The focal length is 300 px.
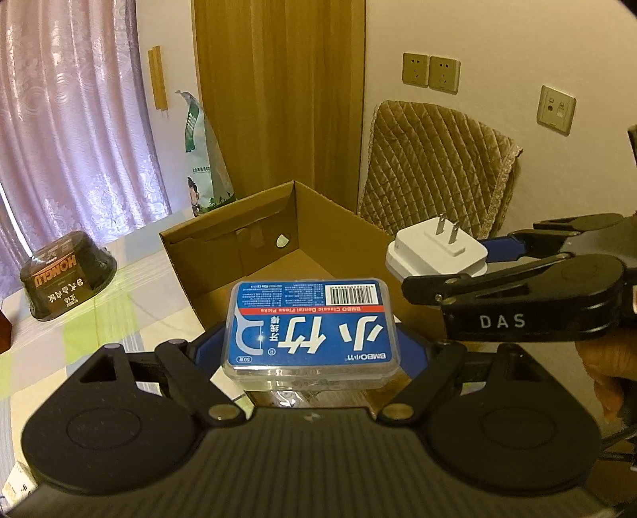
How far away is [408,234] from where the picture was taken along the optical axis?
20.3 cm

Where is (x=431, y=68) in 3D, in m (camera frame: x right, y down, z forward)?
(0.303, -0.473, 0.605)

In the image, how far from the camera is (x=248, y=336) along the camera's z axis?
0.130 meters

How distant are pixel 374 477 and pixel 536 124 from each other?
0.716 meters

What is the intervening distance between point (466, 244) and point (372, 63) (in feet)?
2.552

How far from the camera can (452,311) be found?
118 millimetres

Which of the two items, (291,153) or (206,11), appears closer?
(206,11)

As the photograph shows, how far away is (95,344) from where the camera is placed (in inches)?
13.58

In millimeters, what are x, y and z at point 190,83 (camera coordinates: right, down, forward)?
(-273, -386, 549)

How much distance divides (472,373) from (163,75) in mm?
995

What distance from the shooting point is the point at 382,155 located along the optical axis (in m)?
0.783

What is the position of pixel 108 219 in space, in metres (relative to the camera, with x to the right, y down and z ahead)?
(-1.008, -0.175, 1.218)

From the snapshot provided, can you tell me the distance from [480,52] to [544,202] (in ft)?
1.236

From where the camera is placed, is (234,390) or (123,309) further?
(123,309)

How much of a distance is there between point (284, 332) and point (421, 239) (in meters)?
0.120

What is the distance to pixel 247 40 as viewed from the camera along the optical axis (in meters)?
0.515

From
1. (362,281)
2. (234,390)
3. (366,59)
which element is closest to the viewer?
(362,281)

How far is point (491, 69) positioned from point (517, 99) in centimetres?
9.0

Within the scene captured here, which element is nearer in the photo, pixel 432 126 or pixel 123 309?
pixel 123 309

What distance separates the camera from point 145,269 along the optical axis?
1.557 feet

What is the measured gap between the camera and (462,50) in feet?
1.686

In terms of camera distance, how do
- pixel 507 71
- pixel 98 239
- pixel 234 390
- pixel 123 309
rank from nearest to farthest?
1. pixel 234 390
2. pixel 123 309
3. pixel 507 71
4. pixel 98 239

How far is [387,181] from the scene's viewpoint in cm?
80.2
